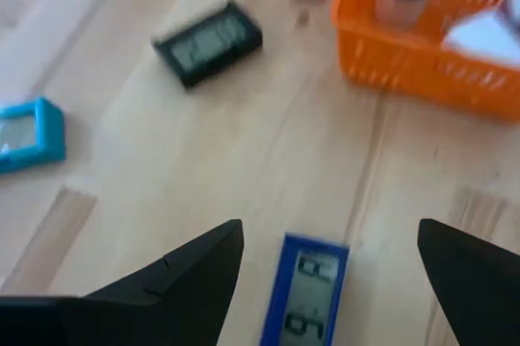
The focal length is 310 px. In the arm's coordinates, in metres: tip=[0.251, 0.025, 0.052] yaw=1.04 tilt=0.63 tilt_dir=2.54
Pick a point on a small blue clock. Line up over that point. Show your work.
Small blue clock: pixel (299, 320)
Where the gripper would land: (318, 242)
Gap right in the image ≈ -0.010 m
Gap up in the image ≈ -0.038 m
Image right, in the arm's axes = (cos(yaw), sin(yaw)) = (cos(1.04), sin(1.04)) = (0.506, 0.862)
Image up, in the arm's axes = (-sin(yaw), cos(yaw)) = (-0.862, 0.506)
Move = gap right × image right + gap up × image up = -0.010 × (0.506, 0.862) + (-0.038) × (-0.862, 0.506) = (0.028, -0.028) m
Target = tip + move = (0.251, 0.025) + (0.028, -0.028) = (0.279, -0.003) m
Length of the move = √(0.028² + (-0.028)²) = 0.040 m
Already lined up (within 0.02 m)? 0.040 ≥ 0.02, so no
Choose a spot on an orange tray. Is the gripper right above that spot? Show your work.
Orange tray: pixel (394, 61)
Where the gripper would land: (318, 242)
Gap right in the image ≈ 0.041 m
Gap up in the image ≈ 0.096 m
Image right, in the arm's axes = (cos(yaw), sin(yaw)) = (cos(1.04), sin(1.04)) = (0.506, 0.862)
Image up, in the arm's axes = (-sin(yaw), cos(yaw)) = (-0.862, 0.506)
Move = gap right × image right + gap up × image up = 0.041 × (0.506, 0.862) + 0.096 × (-0.862, 0.506) = (-0.062, 0.084) m
Target = tip + move = (0.251, 0.025) + (-0.062, 0.084) = (0.189, 0.109) m
Length of the move = √((-0.062)² + 0.084²) = 0.104 m
Lined up (within 0.02 m)? 0.104 ≥ 0.02, so no
